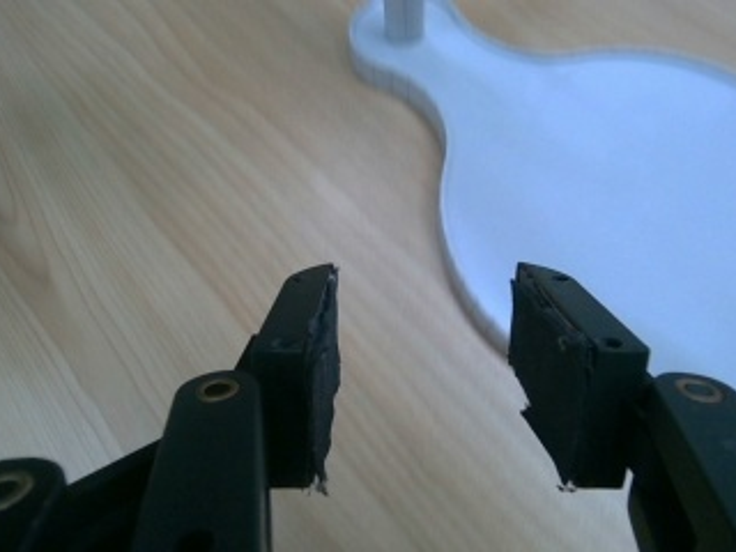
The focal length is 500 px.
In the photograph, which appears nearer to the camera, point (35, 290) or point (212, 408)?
point (212, 408)

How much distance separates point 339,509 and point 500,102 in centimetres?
19.1

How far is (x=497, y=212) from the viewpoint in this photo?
21.1 cm

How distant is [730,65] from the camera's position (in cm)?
24.5

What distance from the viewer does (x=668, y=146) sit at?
21.8 cm

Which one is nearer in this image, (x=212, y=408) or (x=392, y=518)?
(x=212, y=408)

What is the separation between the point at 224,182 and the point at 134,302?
0.070 meters

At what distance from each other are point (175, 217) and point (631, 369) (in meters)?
0.219

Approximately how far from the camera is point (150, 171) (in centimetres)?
25.3

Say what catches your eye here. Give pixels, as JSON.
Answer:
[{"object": "post", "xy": [399, 12]}]

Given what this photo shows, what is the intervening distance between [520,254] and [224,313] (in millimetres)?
129

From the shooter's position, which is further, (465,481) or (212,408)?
(465,481)

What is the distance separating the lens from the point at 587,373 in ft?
0.231

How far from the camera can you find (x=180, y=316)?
22.1cm

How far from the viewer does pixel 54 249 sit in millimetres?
241

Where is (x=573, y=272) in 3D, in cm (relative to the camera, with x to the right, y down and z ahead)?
(8.3, -0.1, 19.8)

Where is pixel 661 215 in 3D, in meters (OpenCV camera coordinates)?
(0.123, -0.026, 0.204)

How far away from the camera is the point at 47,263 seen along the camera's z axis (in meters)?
0.239
